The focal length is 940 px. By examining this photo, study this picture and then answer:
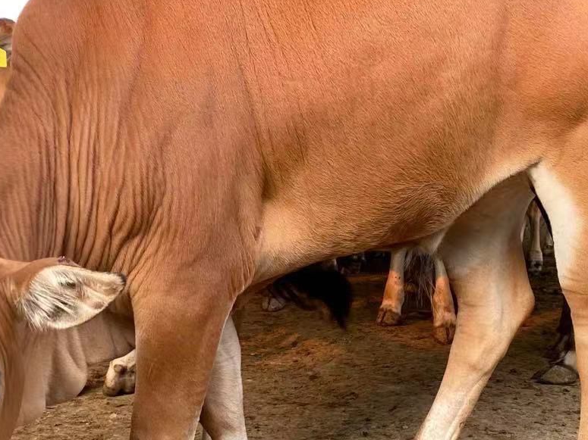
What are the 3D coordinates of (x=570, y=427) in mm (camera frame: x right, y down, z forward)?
(1286, 969, 4465)

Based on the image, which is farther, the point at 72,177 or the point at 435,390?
the point at 435,390

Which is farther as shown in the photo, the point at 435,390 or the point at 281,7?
the point at 435,390

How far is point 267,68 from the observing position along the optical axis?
9.92 feet

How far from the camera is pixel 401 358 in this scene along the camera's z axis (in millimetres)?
5880

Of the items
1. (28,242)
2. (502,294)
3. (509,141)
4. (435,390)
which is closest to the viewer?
(28,242)

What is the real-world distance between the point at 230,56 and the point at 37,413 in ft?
4.13

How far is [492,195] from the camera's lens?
362 cm

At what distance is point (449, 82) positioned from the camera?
314 cm

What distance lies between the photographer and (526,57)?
320 centimetres

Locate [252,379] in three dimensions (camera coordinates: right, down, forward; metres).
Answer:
(-0.25, 0.95, 5.60)

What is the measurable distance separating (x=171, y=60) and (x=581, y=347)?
5.73ft

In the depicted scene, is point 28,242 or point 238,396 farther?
point 238,396

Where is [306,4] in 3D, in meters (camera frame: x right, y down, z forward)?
(0.04, -0.71, 3.10)

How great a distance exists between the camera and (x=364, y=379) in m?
5.40

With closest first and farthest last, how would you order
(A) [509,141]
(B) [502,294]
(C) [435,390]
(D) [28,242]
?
(D) [28,242], (A) [509,141], (B) [502,294], (C) [435,390]

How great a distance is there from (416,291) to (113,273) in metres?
5.40

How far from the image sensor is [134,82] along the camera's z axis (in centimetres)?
288

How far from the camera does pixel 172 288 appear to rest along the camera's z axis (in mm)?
2780

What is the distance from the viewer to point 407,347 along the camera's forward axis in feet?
20.4

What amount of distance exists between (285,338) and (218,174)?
155 inches

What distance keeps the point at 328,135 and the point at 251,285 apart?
1.83 feet

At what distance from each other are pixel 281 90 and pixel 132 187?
580mm
